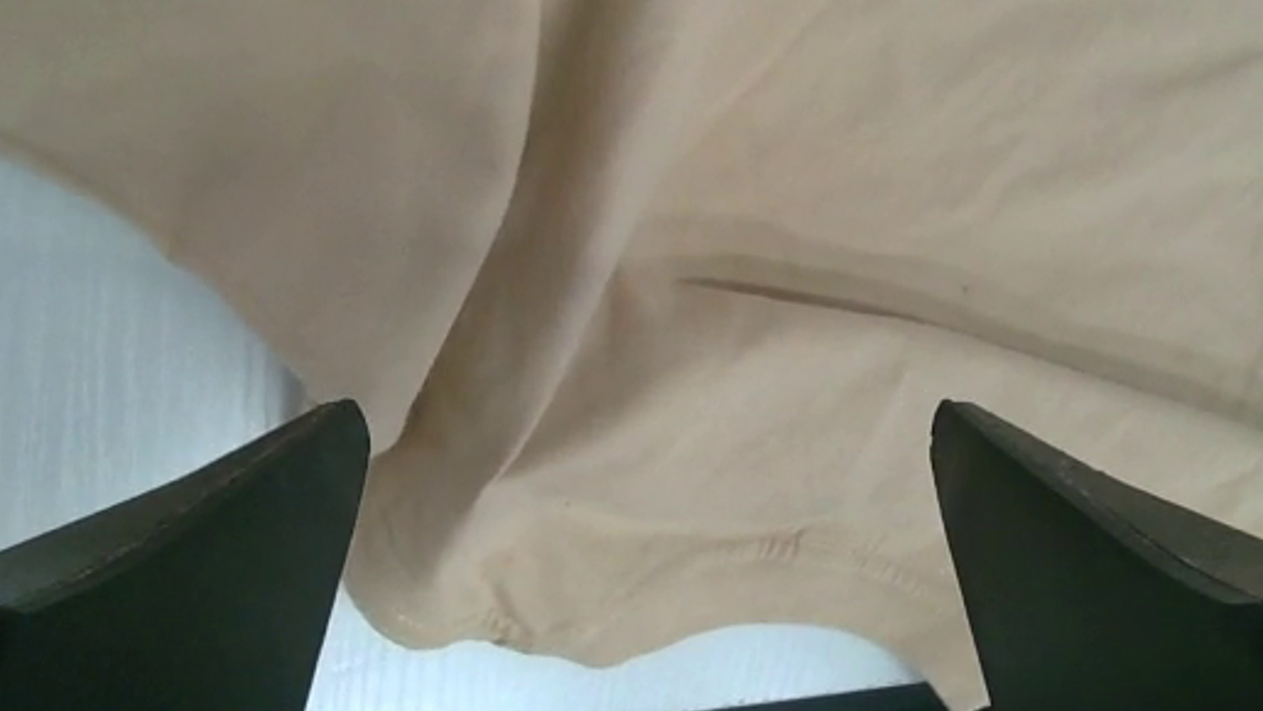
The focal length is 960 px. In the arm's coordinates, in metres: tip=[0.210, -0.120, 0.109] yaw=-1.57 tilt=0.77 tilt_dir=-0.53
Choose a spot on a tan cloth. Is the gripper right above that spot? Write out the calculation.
Tan cloth: at (663, 96)
Spot straight below the gripper: (455, 306)
Offset right in the picture ≈ 0.054 m
Offset up in the picture ≈ 0.050 m
Picture right, in the arm's axes = (cos(yaw), sin(yaw)) = (cos(-1.57), sin(-1.57)) = (0.001, -1.000)
Picture up, in the arm's axes = (-sin(yaw), cos(yaw)) = (1.000, 0.001)
Move = offset right * picture right + offset up * picture up = 0.054 * (0.001, -1.000) + 0.050 * (1.000, 0.001) = (0.050, -0.054) m
Target = tip + move = (0.210, -0.120) + (0.050, -0.054) = (0.260, -0.174) m
Distance to move = sqrt(0.050^2 + (-0.054)^2) = 0.074 m
Lined up (within 0.02 m)? 0.074 >= 0.02, so no
